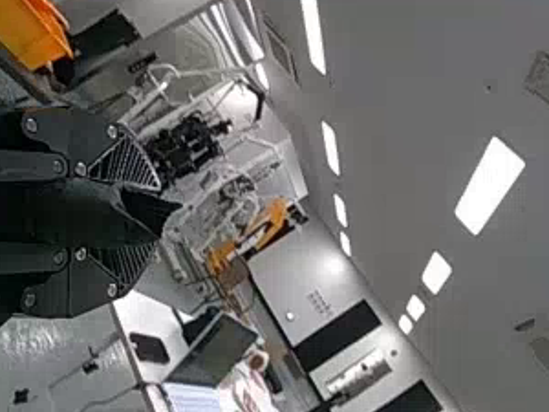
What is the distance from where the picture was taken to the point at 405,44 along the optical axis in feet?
9.693

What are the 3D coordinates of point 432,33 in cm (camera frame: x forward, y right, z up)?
(260.5, 105.1, 114.3)

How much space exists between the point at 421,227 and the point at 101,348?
14.009ft

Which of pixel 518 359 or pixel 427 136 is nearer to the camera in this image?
pixel 427 136

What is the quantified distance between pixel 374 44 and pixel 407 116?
68.6 cm

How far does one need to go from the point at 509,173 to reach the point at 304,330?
24.756ft

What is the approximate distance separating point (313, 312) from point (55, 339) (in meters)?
7.936

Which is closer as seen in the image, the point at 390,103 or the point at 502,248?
the point at 502,248

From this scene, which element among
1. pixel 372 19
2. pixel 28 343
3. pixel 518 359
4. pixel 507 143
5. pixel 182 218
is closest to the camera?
pixel 28 343

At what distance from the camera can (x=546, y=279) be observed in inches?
117.27

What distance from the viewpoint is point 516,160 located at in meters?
2.435

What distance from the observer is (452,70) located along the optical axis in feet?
8.620

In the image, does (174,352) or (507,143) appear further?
(507,143)

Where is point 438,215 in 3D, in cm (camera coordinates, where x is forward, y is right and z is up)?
(411.1, 171.5, -9.6)

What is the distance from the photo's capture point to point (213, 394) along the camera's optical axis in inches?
48.89

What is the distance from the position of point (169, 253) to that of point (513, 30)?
12.303ft

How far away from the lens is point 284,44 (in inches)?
214.46

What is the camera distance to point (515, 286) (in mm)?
3467

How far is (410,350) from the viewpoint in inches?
359.95

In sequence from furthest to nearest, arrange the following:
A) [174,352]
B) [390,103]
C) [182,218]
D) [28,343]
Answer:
1. [182,218]
2. [390,103]
3. [28,343]
4. [174,352]

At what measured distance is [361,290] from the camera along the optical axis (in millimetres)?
9509

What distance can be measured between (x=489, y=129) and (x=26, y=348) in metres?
2.901

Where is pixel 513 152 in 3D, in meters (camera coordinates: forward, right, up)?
(2.422, 1.485, 0.331)
